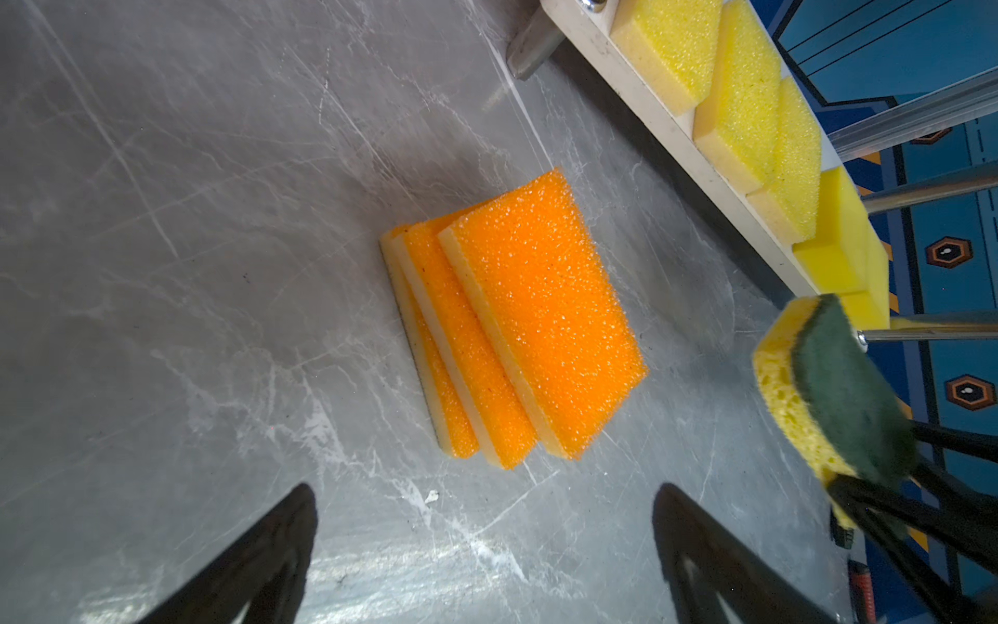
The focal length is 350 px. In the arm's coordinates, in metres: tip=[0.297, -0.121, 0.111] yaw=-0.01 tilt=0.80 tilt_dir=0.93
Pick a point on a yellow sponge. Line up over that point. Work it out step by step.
Yellow sponge: at (663, 33)
Spot straight below the gripper: (379, 440)
Error right in the image ~ 0.126 m
Error up in the image ~ 0.209 m
Image right, in the arm's axes = (cos(yaw), sin(yaw)) = (cos(-0.01), sin(-0.01)) = (1.000, -0.010)
Image up, in the arm's axes = (-sin(yaw), cos(yaw)) = (0.010, 1.000)
Move = error right * image right + error up * image up = 0.126 * (1.000, -0.010) + 0.209 * (0.010, 1.000) = (0.128, 0.208) m
New position = tip + move = (0.297, -0.121) + (0.128, 0.208) = (0.425, 0.087) m
Length of the move = sqrt(0.128**2 + 0.208**2) = 0.244 m
Already lined up (within 0.02 m)? 0.244 >= 0.02, so no
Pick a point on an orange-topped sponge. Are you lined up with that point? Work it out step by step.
Orange-topped sponge: at (521, 252)
Spot straight below the gripper: (379, 440)
Error right in the image ~ 0.041 m
Error up in the image ~ 0.082 m
Image right, in the arm's axes = (cos(yaw), sin(yaw)) = (cos(-0.01), sin(-0.01)) = (1.000, -0.010)
Image up, in the arm's axes = (-sin(yaw), cos(yaw)) = (0.010, 1.000)
Move = error right * image right + error up * image up = 0.041 * (1.000, -0.010) + 0.082 * (0.010, 1.000) = (0.042, 0.082) m
New position = tip + move = (0.297, -0.121) + (0.042, 0.082) = (0.339, -0.039) m
Length of the move = sqrt(0.042**2 + 0.082**2) = 0.092 m
Lined up (within 0.02 m)? 0.092 >= 0.02, so no
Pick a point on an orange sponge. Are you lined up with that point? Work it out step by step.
Orange sponge: at (455, 436)
Spot straight below the gripper: (379, 440)
Error right in the image ~ 0.033 m
Error up in the image ~ 0.002 m
Image right, in the arm's axes = (cos(yaw), sin(yaw)) = (cos(-0.01), sin(-0.01)) = (1.000, -0.010)
Image up, in the arm's axes = (-sin(yaw), cos(yaw)) = (0.010, 1.000)
Move = error right * image right + error up * image up = 0.033 * (1.000, -0.010) + 0.002 * (0.010, 1.000) = (0.033, 0.002) m
New position = tip + move = (0.297, -0.121) + (0.033, 0.002) = (0.330, -0.119) m
Length of the move = sqrt(0.033**2 + 0.002**2) = 0.033 m
Lined up (within 0.02 m)? 0.033 >= 0.02, so no
